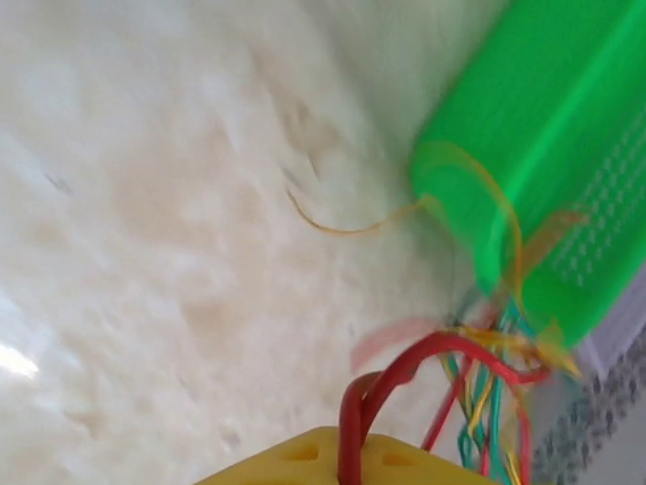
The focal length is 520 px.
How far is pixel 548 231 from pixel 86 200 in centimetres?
39.5

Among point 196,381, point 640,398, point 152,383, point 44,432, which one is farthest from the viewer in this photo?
point 640,398

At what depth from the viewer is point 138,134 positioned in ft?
0.742

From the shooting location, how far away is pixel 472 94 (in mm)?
314

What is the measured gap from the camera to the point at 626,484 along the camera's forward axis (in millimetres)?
668

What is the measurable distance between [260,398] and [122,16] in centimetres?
24.4

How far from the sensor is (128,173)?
23.1cm

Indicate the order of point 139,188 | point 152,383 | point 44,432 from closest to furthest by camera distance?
1. point 139,188
2. point 44,432
3. point 152,383

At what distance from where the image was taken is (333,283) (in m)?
0.348

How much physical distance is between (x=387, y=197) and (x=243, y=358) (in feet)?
0.457

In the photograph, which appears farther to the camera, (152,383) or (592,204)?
(592,204)

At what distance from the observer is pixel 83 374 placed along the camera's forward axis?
0.258m

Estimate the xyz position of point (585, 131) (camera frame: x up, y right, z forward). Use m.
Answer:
(0.099, 0.235, 0.457)

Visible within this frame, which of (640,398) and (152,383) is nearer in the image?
(152,383)

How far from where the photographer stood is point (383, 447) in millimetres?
82

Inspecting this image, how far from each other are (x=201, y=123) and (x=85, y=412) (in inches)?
6.26

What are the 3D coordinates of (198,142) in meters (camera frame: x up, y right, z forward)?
(0.046, -0.057, 0.245)

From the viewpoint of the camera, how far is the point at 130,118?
221 mm

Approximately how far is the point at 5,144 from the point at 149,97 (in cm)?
5.7

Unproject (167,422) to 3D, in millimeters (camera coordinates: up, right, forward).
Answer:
(-107, -92, 306)

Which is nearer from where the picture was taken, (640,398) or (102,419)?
(102,419)

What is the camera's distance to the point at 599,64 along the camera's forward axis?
245 mm

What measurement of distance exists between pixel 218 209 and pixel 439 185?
0.131 meters
